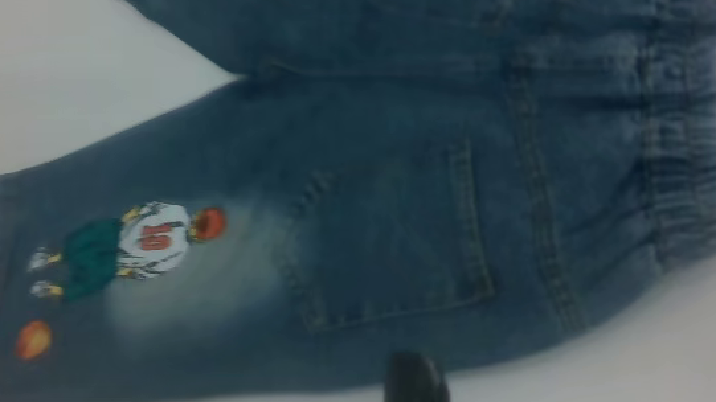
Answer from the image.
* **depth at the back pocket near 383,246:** 50.2 centimetres
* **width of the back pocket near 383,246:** 12.5 centimetres
